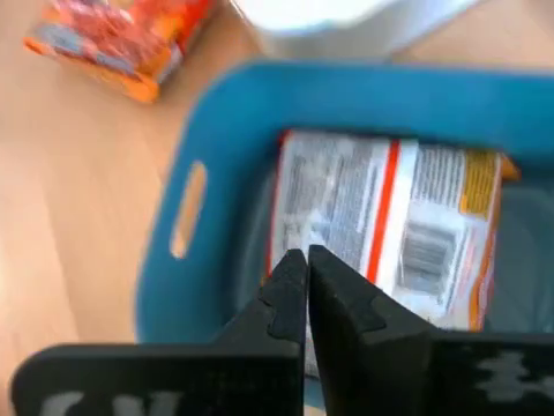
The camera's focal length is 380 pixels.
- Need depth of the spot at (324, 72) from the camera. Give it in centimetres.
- 16.7 centimetres
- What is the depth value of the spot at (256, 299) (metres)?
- 0.073 metres
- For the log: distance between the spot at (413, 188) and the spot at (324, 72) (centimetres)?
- 6.8 centimetres
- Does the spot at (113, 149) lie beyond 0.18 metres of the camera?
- yep
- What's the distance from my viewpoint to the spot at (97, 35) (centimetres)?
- 25.4 centimetres
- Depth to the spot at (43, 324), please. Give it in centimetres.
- 24.6 centimetres
